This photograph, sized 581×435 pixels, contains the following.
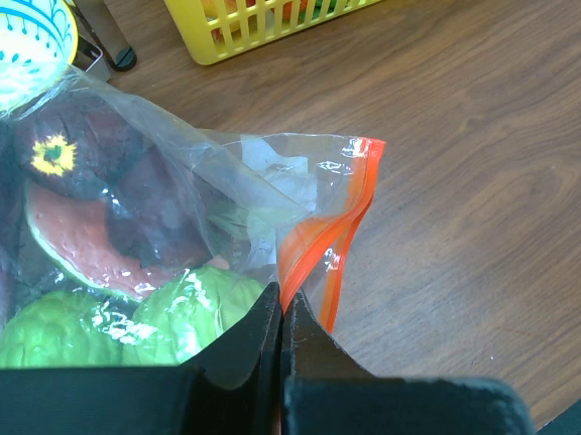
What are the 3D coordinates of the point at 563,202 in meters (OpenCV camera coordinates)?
(0.250, -0.014, 0.347)

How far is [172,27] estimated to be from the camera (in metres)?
0.35

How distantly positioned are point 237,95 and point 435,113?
17.8cm

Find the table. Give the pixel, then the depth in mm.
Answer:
(483, 185), 344 mm

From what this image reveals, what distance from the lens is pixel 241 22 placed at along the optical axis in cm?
29.3

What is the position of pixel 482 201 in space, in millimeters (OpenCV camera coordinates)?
(171, -14, 342)

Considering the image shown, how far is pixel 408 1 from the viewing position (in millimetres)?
372

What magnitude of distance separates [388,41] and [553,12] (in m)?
0.18

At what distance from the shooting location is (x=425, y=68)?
36.1cm

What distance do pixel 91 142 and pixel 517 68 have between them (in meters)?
0.37

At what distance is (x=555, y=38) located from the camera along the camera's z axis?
0.38 meters

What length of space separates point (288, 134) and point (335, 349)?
0.27 m

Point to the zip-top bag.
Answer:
(231, 175)

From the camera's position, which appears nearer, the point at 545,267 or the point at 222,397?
the point at 222,397

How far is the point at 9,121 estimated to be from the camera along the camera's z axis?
240 millimetres

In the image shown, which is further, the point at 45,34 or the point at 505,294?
the point at 505,294

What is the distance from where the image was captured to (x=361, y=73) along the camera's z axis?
355 millimetres

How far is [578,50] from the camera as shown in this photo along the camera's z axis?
377 mm
